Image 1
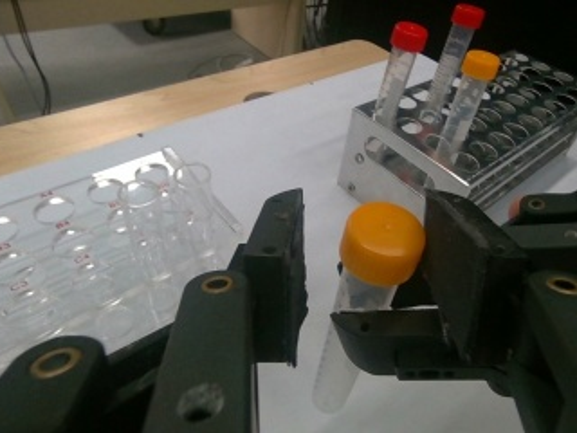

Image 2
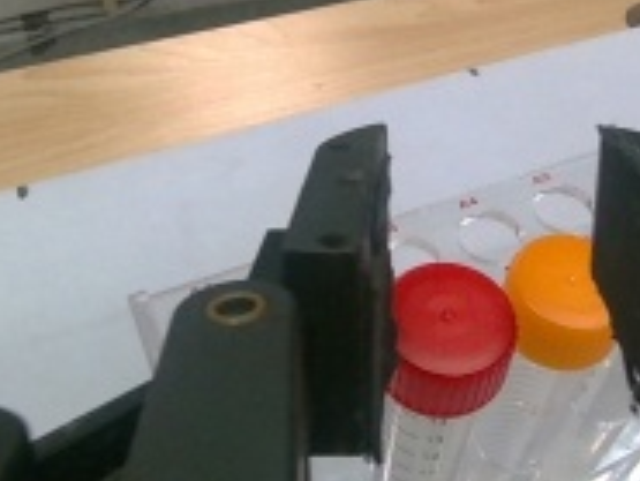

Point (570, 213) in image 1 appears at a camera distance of 11.3 cm.
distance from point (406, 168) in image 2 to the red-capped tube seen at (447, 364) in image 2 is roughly 21.7 cm
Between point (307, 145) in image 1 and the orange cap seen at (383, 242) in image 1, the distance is 27.7 cm.
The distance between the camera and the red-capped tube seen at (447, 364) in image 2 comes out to 9.5 cm.
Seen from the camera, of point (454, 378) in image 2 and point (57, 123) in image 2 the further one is point (57, 123) in image 2.
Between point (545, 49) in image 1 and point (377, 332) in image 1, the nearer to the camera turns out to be point (377, 332) in image 1.
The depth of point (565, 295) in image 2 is 10.7 cm.
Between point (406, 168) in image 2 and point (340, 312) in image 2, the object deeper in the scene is point (406, 168) in image 2.
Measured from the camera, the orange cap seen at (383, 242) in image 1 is 10.0 cm away.
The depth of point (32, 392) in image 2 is 24.5 cm.
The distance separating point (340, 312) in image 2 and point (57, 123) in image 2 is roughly 30.4 cm.
